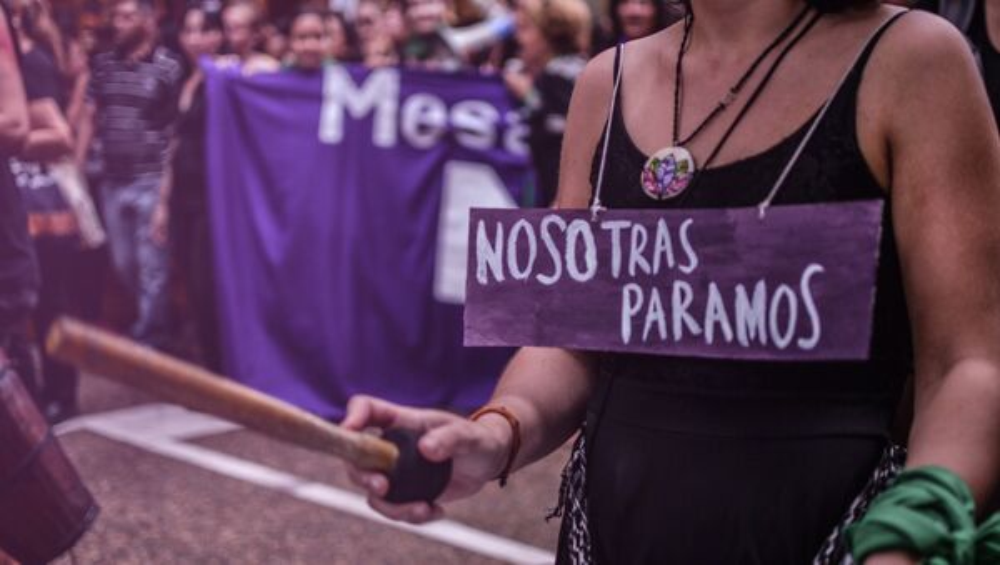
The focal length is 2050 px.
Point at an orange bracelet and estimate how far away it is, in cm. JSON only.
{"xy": [512, 437], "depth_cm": 200.6}
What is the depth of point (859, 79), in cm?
187.1
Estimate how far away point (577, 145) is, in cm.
213.7
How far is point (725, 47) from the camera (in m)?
2.014
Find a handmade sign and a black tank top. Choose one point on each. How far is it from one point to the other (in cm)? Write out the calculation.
Handmade sign: pixel (675, 280), depth: about 187.6 cm
Black tank top: pixel (802, 185), depth: about 186.6 cm
Difference in the image plane: about 14.3 cm
Depth difference = 187.6 - 186.6 = 1.0 cm
Straight-line distance = sqrt(difference in the image plane^2 + depth difference^2) = sqrt(14.3^2 + 1.0^2) = 14.3 cm
